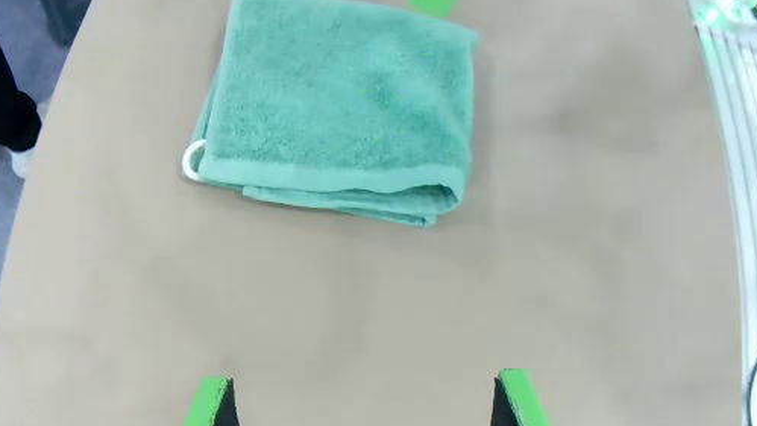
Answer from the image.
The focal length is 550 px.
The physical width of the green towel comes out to 0.196 meters.
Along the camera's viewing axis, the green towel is 0.396 meters out.
